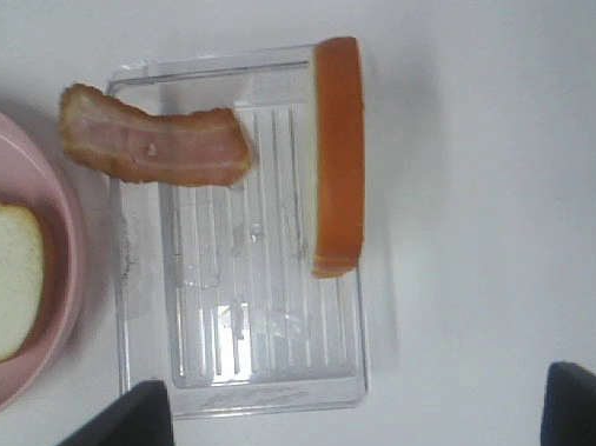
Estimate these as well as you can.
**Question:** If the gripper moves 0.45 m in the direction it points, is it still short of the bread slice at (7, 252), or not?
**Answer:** no

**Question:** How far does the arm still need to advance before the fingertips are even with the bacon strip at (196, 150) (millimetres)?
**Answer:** 260 mm

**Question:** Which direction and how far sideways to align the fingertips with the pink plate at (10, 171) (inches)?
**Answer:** left by 8.0 in

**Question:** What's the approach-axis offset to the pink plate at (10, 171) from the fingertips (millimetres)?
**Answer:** 265 mm

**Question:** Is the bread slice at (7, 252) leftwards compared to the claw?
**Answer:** yes

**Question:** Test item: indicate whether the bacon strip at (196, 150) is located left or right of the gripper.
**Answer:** left

